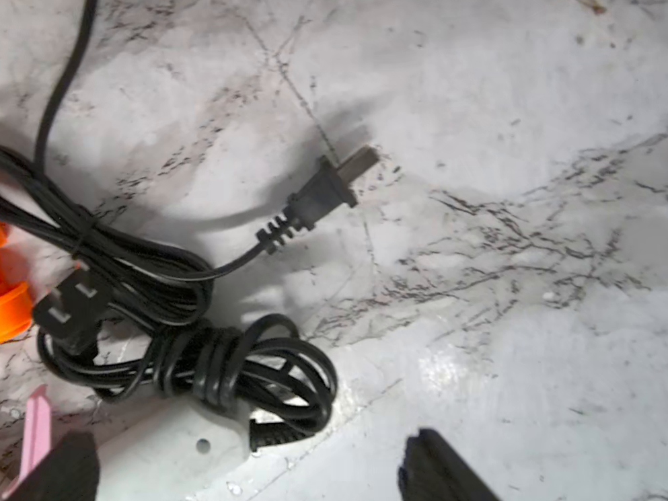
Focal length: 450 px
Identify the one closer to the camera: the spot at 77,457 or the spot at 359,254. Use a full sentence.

Of the spot at 77,457 and the spot at 359,254, nearest the camera position is the spot at 77,457.

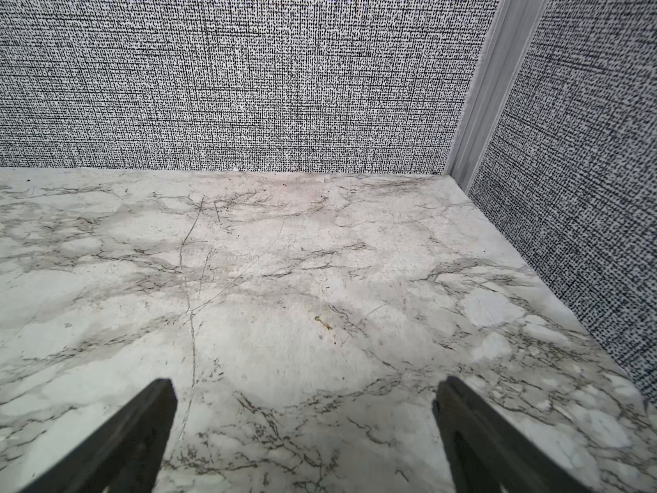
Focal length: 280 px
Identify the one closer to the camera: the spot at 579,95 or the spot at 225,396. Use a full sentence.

Of the spot at 579,95 and the spot at 225,396, nearest the camera position is the spot at 225,396.

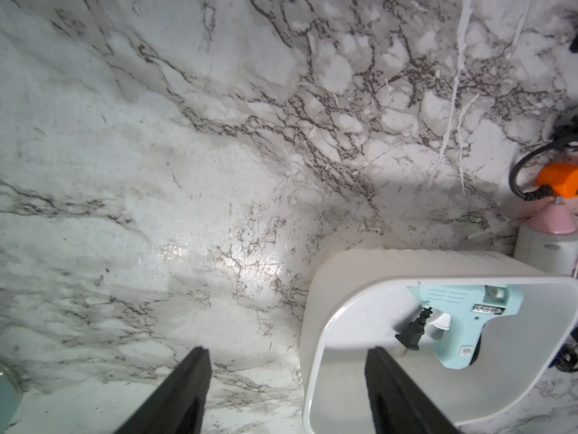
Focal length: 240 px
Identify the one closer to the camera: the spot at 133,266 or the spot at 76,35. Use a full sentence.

Of the spot at 133,266 and the spot at 76,35, nearest the camera position is the spot at 76,35.

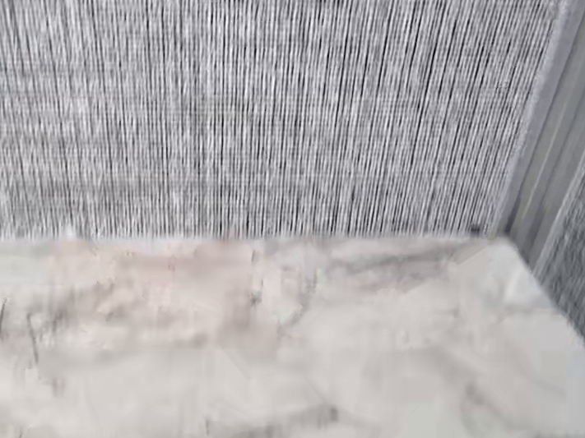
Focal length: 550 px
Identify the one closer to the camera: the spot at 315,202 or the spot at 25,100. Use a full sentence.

Of the spot at 315,202 and the spot at 25,100, nearest the camera position is the spot at 25,100.

